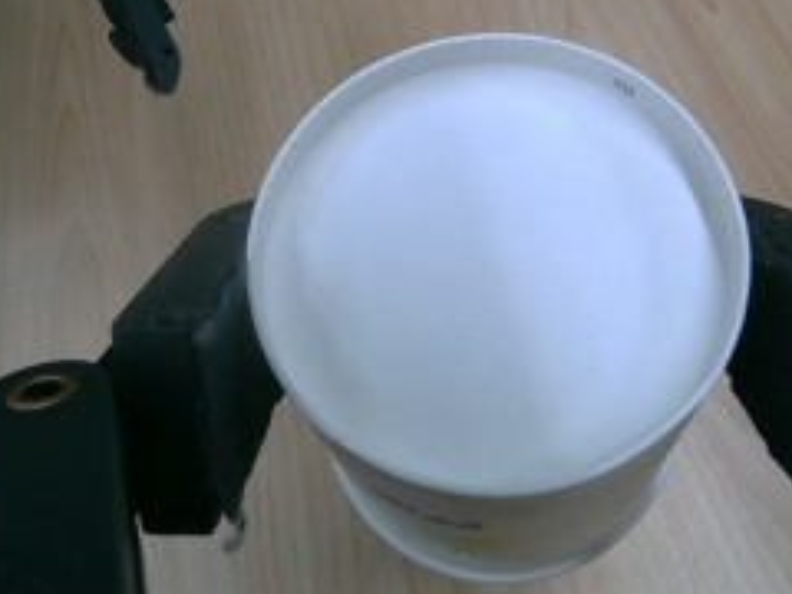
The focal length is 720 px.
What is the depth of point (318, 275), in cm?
8.1
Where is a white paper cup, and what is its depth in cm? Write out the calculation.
Position in the image: (496, 235)
Endpoints: (308, 414), (723, 169)
Size in the image = √((723 - 308)² + (414 - 169)²) = 482 px
True size ≈ 5.4 cm
Depth = focal length × true size / size in the image = 720 × 5.4 / 482 = 8.1 cm
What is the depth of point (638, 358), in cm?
7.5
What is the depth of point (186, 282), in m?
0.076
